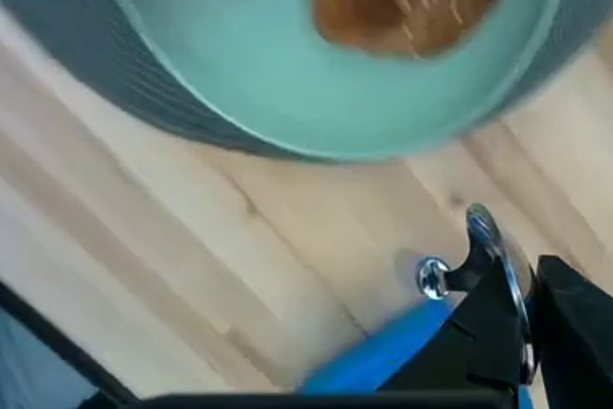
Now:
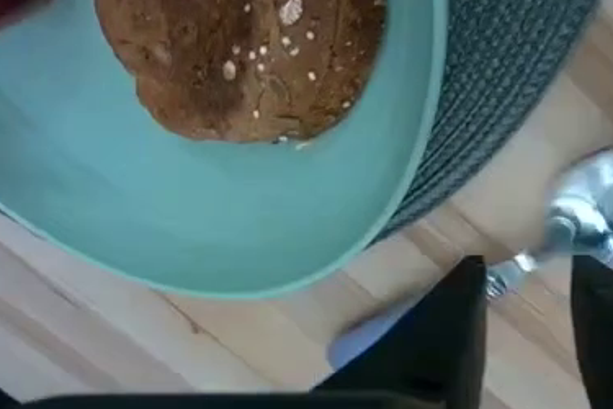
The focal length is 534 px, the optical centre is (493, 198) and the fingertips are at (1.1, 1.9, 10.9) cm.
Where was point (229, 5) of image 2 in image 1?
out of view
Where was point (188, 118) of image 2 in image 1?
[351, 28]
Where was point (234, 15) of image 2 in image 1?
out of view
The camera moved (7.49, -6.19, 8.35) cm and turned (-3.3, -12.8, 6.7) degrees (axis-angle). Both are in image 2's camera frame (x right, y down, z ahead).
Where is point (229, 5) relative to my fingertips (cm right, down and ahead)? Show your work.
Match in image 1: out of view, so can't triangulate
Estimated depth ≈ 14.0 cm
Right of the camera = (x - centre x) × depth / focal length = (229 - 493) × 14.0 / 534 = -6.9 cm
Down from the camera = (y - centre y) × depth / focal length = (5 - 198) × 14.0 / 534 = -5.1 cm
From the fingertips = (right, down, depth) - fingertips = (-6.9, -5.1, 14.0) - (1.1, 1.9, 10.9) = (-8.0, -7.0, 3.1) cm
Between the fingers? no
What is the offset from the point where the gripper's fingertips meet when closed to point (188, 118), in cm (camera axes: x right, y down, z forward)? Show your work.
Match in image 1: (351, 28)
Lens distortion: small
Without the rotation = (351, 28) rotated by (3.3, 12.8, -6.7) degrees = (452, 11)
Disparity in x = 452 - 188 = 264 px
Pixels from centre = 452 - 493 = -41 px
Depth = (focal length × move right - pixels from centre × move ahead) / disparity = (534 × 7.49 - (-41) × 8.35) / 264 = (3999.66 - (-342.35)) / 264 = 4342.01 / 264 = 16.4 cm
Right of the camera = (x - centre x) × depth / focal length = (188 - 493) × 16.4 / 534 = -9.4 cm
Down from the camera = (y - centre y) × depth / focal length = (118 - 198) × 16.4 / 534 = -2.5 cm
From the fingertips = (right, down, depth) - fingertips = (-9.4, -2.5, 16.4) - (1.1, 1.9, 10.9) = (-10.5, -4.4, 5.5) cm
Between the fingers? no
